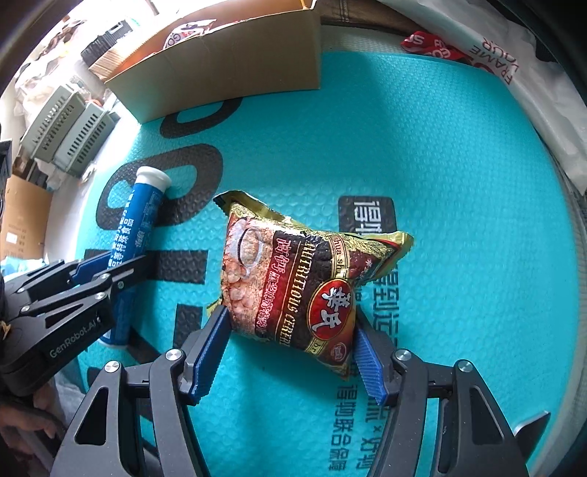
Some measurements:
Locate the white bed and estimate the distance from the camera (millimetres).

no white bed in view

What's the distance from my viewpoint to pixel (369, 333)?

88mm

